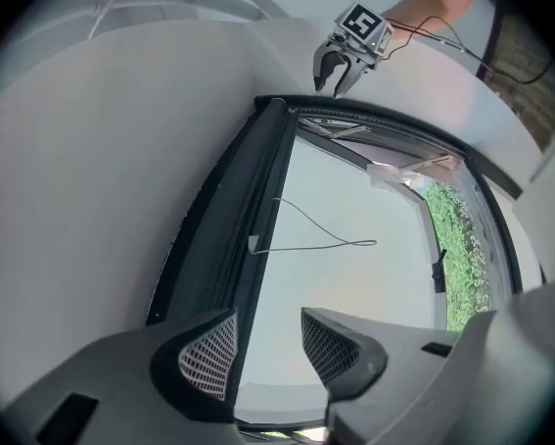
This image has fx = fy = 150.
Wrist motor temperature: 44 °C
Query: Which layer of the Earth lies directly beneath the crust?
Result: The mantle
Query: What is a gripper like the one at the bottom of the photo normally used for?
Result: Grasping and holding objects
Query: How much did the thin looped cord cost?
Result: I can't tell the cord's price from the photo.
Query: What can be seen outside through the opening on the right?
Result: Green plants
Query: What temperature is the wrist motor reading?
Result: The wrist motor is reading 44 °C.
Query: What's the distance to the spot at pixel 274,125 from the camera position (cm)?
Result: 34.2 cm.
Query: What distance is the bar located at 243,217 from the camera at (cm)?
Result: 21.0 cm.
